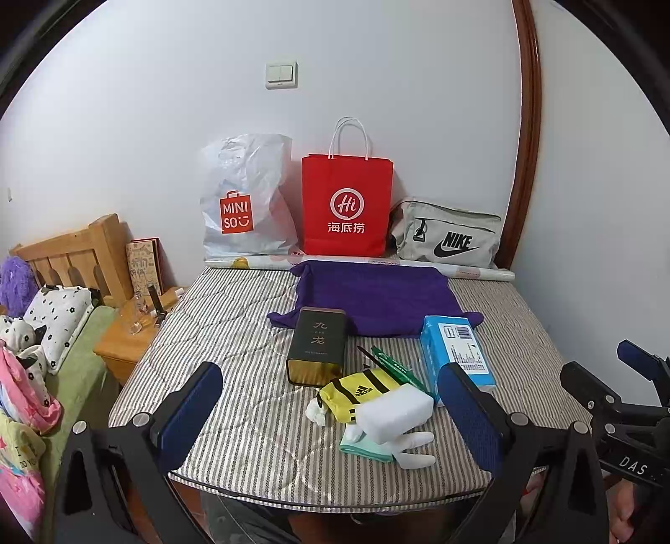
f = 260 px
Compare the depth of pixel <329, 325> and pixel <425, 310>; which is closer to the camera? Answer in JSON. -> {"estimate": "pixel <329, 325>"}
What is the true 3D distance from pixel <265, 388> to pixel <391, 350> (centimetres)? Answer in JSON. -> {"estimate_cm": 22.7}
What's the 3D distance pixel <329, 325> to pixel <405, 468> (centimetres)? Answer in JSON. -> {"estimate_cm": 24.0}
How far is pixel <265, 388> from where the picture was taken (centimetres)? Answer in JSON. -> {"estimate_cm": 36.4}
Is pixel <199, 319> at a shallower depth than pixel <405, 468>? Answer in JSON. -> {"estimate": false}
